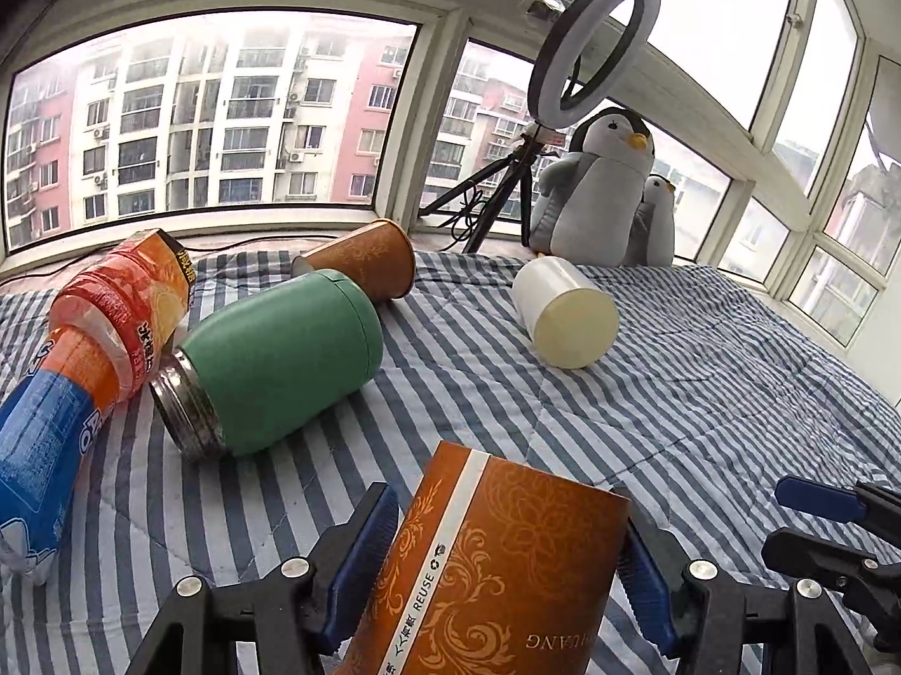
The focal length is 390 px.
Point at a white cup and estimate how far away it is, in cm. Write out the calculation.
Location: (569, 318)
Edges: (526, 329), (602, 291)
Size in pixels = sqrt((602 - 526)**2 + (329 - 291)**2) = 85 px
Physical size ~ 6.7 cm
Distance from the camera = focal length * physical size / size in pixels = 390 * 6.7 / 85 = 30.7 cm
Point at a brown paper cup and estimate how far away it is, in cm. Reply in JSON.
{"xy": [460, 674], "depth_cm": 6.3}
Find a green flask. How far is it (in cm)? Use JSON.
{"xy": [283, 352], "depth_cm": 16.1}
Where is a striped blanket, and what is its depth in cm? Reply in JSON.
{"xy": [707, 401], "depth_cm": 36.3}
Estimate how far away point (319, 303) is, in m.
0.179
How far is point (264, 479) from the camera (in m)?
0.165
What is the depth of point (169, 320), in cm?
18.0
